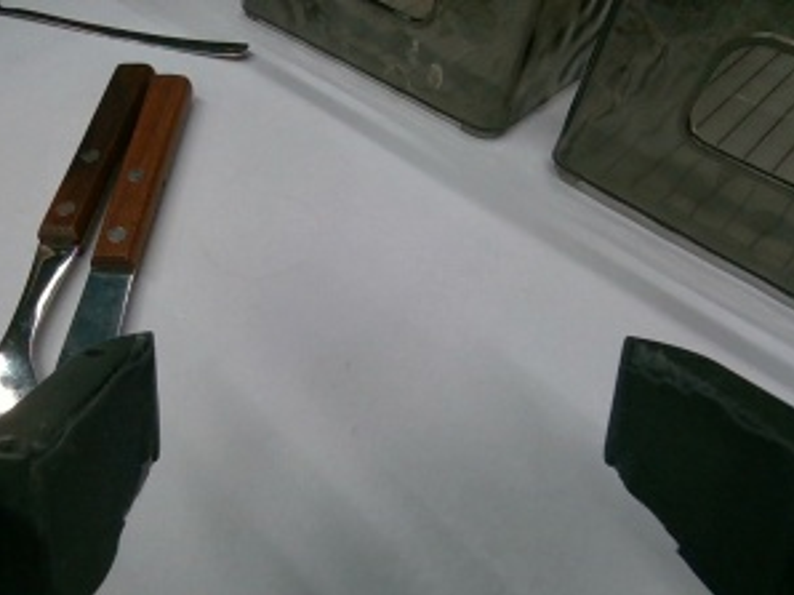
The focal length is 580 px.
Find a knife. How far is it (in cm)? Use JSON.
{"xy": [147, 166], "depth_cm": 19.2}
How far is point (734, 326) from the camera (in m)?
0.166
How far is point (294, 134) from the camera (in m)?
0.219
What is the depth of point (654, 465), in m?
0.084
